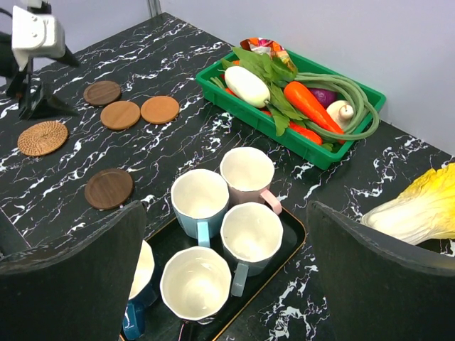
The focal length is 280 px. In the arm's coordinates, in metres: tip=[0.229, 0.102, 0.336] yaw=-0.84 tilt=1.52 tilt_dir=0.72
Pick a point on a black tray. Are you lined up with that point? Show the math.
Black tray: at (169, 239)
Spot straight below the gripper: (222, 302)
Offset right in the image ~ -0.090 m
Offset up in the image ~ 0.123 m
Image right, in the arm's axes = (cos(yaw), sin(yaw)) = (cos(-0.84), sin(-0.84)) = (0.667, -0.745)
Image up, in the arm's axes = (-sin(yaw), cos(yaw)) = (0.745, 0.667)
Move = offset right * image right + offset up * image up = -0.090 * (0.667, -0.745) + 0.123 * (0.745, 0.667) = (0.032, 0.149) m
New position = tip + move = (0.229, 0.102) + (0.032, 0.149) = (0.261, 0.251) m
Distance to move = sqrt(0.032**2 + 0.149**2) = 0.152 m
Lined up (within 0.02 m)? 0.152 >= 0.02, so no
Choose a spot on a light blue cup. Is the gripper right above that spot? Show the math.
Light blue cup: at (200, 192)
Spot straight below the gripper: (222, 302)
Offset right in the image ~ -0.036 m
Offset up in the image ~ 0.160 m
Image right, in the arm's axes = (cos(yaw), sin(yaw)) = (cos(-0.84), sin(-0.84)) = (0.667, -0.745)
Image up, in the arm's axes = (-sin(yaw), cos(yaw)) = (0.745, 0.667)
Move = offset right * image right + offset up * image up = -0.036 * (0.667, -0.745) + 0.160 * (0.745, 0.667) = (0.095, 0.134) m
New position = tip + move = (0.229, 0.102) + (0.095, 0.134) = (0.324, 0.236) m
Distance to move = sqrt(0.095**2 + 0.134**2) = 0.164 m
Lined up (within 0.02 m)? 0.164 >= 0.02, so no
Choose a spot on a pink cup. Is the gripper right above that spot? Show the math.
Pink cup: at (247, 170)
Spot straight below the gripper: (222, 302)
Offset right in the image ~ 0.037 m
Offset up in the image ~ 0.202 m
Image right, in the arm's axes = (cos(yaw), sin(yaw)) = (cos(-0.84), sin(-0.84)) = (0.667, -0.745)
Image up, in the arm's axes = (-sin(yaw), cos(yaw)) = (0.745, 0.667)
Move = offset right * image right + offset up * image up = 0.037 * (0.667, -0.745) + 0.202 * (0.745, 0.667) = (0.175, 0.107) m
New position = tip + move = (0.229, 0.102) + (0.175, 0.107) = (0.404, 0.209) m
Distance to move = sqrt(0.175**2 + 0.107**2) = 0.205 m
Lined up (within 0.02 m)? 0.205 >= 0.02, so no
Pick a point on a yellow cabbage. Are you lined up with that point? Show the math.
Yellow cabbage: at (421, 214)
Spot straight below the gripper: (222, 302)
Offset right in the image ~ 0.311 m
Offset up in the image ~ 0.134 m
Image right, in the arm's axes = (cos(yaw), sin(yaw)) = (cos(-0.84), sin(-0.84)) = (0.667, -0.745)
Image up, in the arm's axes = (-sin(yaw), cos(yaw)) = (0.745, 0.667)
Move = offset right * image right + offset up * image up = 0.311 * (0.667, -0.745) + 0.134 * (0.745, 0.667) = (0.307, -0.142) m
New position = tip + move = (0.229, 0.102) + (0.307, -0.142) = (0.536, -0.040) m
Distance to move = sqrt(0.307**2 + (-0.142)**2) = 0.338 m
Lined up (within 0.02 m)? 0.338 >= 0.02, so no
